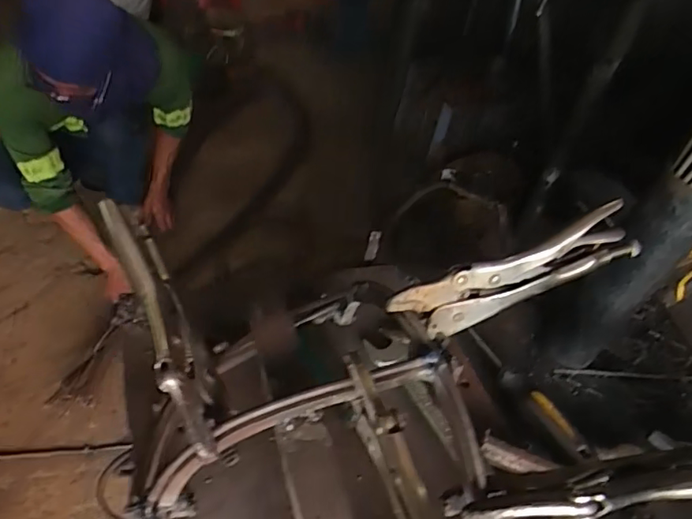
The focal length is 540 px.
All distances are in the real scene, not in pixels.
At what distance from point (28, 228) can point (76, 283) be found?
0.249 meters

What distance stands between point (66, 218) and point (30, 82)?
0.333 m

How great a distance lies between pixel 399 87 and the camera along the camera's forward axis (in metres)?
1.876

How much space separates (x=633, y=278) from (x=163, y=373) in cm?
34.4

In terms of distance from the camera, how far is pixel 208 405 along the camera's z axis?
313mm

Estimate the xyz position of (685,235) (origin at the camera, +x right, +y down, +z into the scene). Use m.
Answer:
(0.235, -0.017, 0.374)

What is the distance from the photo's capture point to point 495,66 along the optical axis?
1758 millimetres

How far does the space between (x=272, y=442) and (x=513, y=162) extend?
4.375 feet

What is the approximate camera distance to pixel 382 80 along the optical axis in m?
1.910

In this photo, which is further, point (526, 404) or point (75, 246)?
point (75, 246)

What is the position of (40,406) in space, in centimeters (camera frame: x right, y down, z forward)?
(-67.0, 32.3, 118.5)

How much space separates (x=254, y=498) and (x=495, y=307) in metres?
0.211

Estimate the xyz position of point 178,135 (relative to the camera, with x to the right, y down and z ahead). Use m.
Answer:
(-0.444, -0.330, 1.434)

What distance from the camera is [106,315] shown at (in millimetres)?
1320

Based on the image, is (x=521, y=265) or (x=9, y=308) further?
(x=9, y=308)

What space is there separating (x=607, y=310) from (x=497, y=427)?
0.431 feet

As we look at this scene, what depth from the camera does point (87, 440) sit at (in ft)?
3.802

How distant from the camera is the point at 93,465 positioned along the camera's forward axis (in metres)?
1.130

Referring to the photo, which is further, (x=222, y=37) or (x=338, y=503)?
(x=222, y=37)

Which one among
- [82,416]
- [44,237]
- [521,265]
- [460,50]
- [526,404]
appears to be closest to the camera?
[521,265]

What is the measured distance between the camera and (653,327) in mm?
550

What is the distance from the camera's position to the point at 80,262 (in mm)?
1422

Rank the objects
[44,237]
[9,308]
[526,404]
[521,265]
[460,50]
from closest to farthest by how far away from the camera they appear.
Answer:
[521,265] → [526,404] → [9,308] → [44,237] → [460,50]
